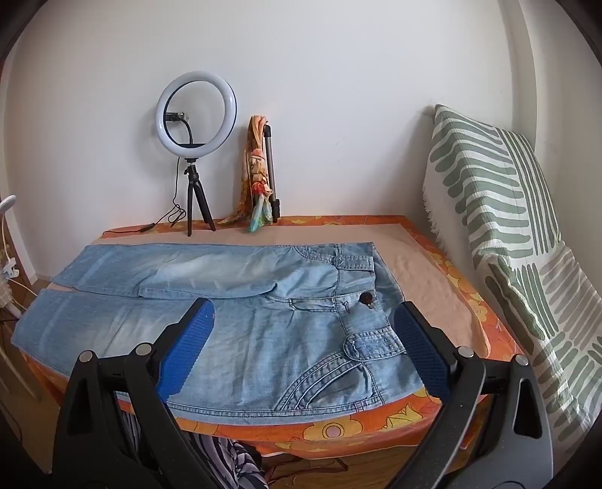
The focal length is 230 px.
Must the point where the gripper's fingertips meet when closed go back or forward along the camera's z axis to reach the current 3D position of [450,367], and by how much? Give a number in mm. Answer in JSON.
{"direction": "back", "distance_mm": 73}

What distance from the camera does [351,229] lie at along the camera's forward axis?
66.4 cm

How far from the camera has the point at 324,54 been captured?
0.51 meters

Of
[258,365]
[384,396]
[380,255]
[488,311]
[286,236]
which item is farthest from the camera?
[286,236]

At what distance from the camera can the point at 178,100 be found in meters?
0.52

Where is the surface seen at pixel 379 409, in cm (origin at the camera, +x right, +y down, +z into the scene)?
(9.7, 21.7, 21.7)

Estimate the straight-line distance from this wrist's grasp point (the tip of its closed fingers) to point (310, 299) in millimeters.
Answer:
268

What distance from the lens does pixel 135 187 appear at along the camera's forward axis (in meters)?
0.64

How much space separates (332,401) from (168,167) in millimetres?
747

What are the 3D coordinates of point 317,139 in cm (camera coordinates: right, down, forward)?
(4.5, -29.2, 64.4)

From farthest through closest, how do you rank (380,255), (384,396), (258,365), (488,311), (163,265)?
(380,255) → (163,265) → (488,311) → (258,365) → (384,396)

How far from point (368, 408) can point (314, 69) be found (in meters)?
0.77

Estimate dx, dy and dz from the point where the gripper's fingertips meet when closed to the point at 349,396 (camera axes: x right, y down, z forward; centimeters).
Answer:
(5.7, 15.9, 9.9)

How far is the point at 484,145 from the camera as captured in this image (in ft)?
1.68

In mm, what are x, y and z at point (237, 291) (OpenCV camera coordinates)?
(-113, 95, 380)

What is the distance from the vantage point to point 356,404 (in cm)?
21.9

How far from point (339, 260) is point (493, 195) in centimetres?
47.9

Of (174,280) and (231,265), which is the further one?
(231,265)

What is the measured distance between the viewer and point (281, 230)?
0.65 meters

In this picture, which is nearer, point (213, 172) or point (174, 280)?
point (174, 280)

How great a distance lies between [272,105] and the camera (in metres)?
0.58

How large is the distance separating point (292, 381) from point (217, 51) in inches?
31.36

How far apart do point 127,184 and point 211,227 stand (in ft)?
1.27

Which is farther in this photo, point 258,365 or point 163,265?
point 163,265

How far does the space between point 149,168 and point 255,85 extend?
16.97 inches

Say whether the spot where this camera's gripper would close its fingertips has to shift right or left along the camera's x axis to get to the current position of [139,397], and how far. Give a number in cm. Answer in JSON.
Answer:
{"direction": "left", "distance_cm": 4.8}

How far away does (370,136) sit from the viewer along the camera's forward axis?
0.65m
